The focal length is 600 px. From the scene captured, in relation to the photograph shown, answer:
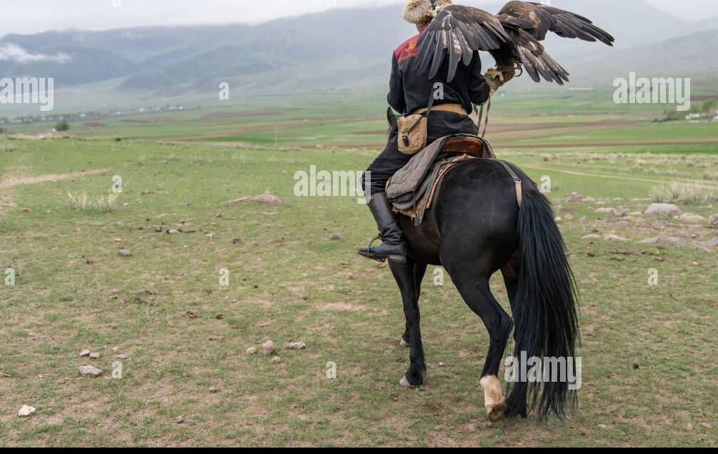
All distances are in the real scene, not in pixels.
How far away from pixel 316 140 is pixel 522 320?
68.2 meters

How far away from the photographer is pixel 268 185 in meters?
17.9

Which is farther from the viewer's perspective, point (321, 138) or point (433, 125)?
point (321, 138)

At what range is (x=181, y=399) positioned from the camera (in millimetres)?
5483

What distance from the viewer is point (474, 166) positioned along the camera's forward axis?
5.62 metres

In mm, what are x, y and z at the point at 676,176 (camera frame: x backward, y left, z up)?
(-24294, -12482, 1979)

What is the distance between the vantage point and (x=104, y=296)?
319 inches

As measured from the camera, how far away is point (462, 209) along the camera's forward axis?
538cm

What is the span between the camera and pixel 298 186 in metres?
17.7

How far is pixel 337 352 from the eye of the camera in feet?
22.2

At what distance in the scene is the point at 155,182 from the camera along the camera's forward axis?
57.8 ft

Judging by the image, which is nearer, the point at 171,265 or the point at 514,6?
the point at 514,6

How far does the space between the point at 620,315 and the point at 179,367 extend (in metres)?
5.48

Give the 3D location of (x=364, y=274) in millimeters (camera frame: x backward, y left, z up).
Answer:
(-9822, -77, -766)

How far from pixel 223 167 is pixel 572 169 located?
15433mm

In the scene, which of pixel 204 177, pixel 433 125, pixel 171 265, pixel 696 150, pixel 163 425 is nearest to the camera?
pixel 163 425

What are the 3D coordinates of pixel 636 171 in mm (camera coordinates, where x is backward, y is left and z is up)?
(-26422, -11928, 2373)

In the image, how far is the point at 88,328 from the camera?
23.1ft

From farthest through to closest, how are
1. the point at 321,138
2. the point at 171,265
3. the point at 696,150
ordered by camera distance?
the point at 321,138, the point at 696,150, the point at 171,265

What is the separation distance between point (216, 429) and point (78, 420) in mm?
1172

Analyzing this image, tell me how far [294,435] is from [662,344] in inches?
173

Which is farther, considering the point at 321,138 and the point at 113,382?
the point at 321,138
